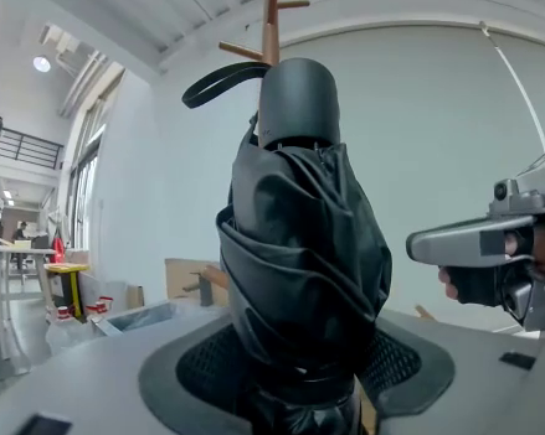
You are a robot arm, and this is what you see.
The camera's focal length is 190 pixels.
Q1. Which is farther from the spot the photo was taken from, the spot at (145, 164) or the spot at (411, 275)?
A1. the spot at (145, 164)

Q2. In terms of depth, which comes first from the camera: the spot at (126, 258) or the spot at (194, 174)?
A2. the spot at (194, 174)

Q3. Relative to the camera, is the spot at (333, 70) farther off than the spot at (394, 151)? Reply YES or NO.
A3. YES

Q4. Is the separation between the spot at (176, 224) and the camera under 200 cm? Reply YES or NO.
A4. YES

